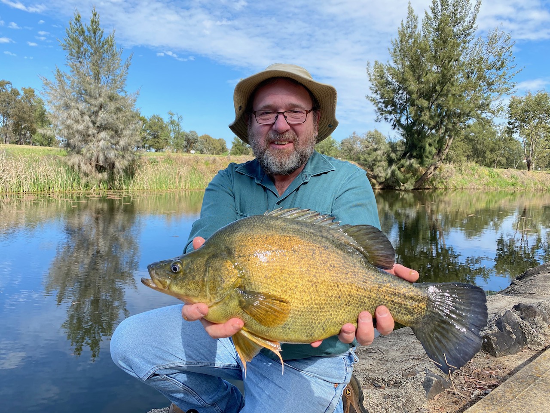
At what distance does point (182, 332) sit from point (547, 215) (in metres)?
23.9

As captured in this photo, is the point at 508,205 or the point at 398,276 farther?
the point at 508,205

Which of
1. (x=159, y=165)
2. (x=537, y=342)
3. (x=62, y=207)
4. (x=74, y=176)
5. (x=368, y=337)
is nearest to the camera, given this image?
(x=368, y=337)

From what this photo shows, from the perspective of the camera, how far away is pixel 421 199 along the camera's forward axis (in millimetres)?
27844

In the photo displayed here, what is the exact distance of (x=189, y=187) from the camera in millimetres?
27953

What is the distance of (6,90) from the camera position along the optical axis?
2680 inches

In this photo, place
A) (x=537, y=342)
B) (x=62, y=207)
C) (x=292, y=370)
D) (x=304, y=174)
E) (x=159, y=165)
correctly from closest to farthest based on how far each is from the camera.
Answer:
(x=292, y=370)
(x=304, y=174)
(x=537, y=342)
(x=62, y=207)
(x=159, y=165)

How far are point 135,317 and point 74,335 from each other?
3084 mm

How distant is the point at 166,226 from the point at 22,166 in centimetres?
1109

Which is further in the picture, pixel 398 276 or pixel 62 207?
pixel 62 207

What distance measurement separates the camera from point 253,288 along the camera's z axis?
192 cm

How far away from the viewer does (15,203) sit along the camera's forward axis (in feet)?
51.5

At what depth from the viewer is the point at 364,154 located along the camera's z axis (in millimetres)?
39094

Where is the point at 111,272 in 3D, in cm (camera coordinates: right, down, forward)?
(-374, 152, 798)

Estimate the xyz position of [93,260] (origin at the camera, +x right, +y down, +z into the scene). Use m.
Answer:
(-4.65, 1.37, 8.92)

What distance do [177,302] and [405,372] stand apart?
446cm

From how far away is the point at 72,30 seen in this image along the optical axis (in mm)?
24297

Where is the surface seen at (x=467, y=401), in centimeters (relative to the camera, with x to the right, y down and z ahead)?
(164, 166, 298)

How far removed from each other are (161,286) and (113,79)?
27882 millimetres

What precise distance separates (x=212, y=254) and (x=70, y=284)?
6.55 metres

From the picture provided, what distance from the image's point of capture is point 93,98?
24266 millimetres

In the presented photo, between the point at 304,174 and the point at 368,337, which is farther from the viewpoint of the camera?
the point at 304,174

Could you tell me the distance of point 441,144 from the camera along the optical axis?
3441cm
